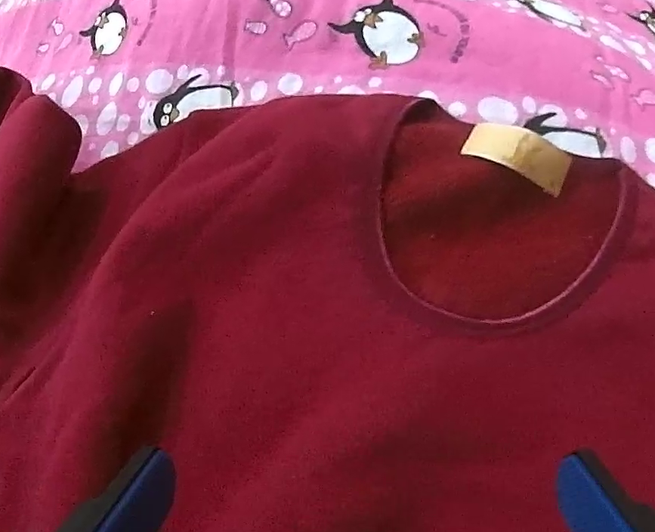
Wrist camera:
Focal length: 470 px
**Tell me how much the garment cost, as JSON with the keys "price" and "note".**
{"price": null, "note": "The photo doesn't show what the garment cost."}

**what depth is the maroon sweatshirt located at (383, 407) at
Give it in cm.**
14.8 centimetres

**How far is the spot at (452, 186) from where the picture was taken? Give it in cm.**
17.9 centimetres

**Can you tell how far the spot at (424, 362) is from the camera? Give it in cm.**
15.6 centimetres

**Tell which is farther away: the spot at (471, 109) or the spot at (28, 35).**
the spot at (28, 35)

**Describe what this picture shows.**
A dark red round-necked top with a yellowish label lies on pink fabric printed with penguins and fish, with two blue-tipped gripper fingers at the bottom edge.

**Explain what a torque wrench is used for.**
A torque wrench is used to tighten bolts or nuts to a specific torque.

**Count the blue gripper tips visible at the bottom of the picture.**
There are two blue gripper tips.

